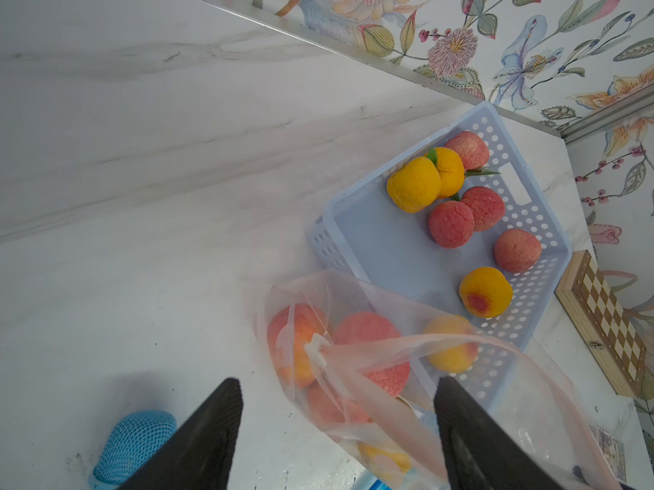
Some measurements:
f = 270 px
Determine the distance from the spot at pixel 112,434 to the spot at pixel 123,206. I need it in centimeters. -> 16 centimeters
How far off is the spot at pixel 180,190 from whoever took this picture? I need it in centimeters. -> 27 centimeters
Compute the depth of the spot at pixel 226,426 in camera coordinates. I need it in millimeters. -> 87 millimeters
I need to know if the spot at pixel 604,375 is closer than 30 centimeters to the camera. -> nope
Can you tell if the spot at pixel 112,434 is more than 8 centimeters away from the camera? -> yep
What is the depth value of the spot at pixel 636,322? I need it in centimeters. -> 58 centimeters
